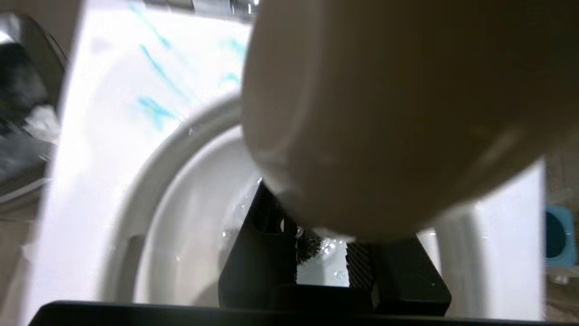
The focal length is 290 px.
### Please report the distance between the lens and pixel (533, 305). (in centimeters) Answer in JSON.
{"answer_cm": 23.0}

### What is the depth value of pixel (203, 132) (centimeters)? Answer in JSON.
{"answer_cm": 25.9}

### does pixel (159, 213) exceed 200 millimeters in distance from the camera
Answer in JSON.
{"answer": true}

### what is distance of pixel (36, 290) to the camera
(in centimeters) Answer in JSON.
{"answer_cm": 19.2}

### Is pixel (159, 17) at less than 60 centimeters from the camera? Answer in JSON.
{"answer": true}

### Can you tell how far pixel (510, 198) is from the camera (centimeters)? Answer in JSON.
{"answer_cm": 24.4}

